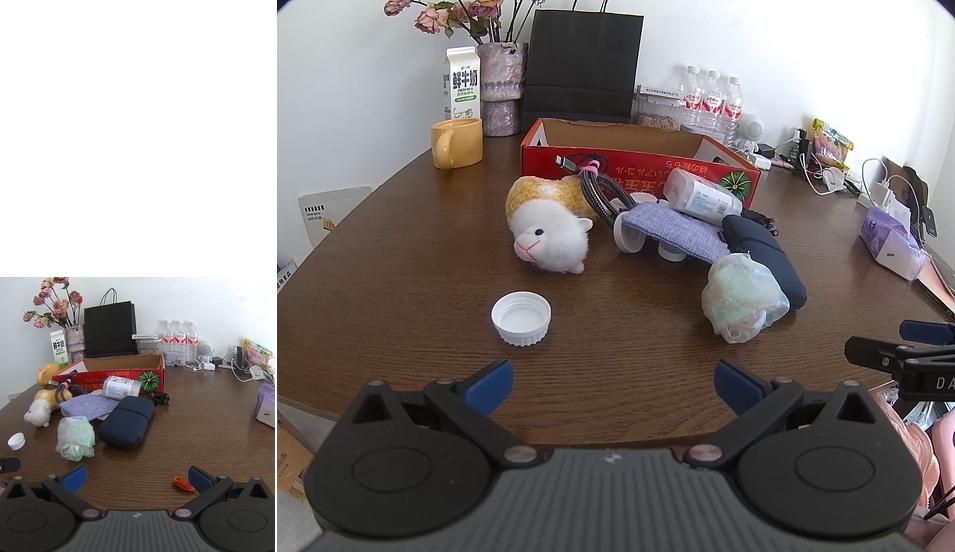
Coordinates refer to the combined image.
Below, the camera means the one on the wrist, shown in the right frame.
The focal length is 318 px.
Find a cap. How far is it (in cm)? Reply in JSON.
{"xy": [521, 312], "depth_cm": 21.2}
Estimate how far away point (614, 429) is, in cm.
16.8
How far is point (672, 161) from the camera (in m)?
0.38
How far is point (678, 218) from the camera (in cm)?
30.6
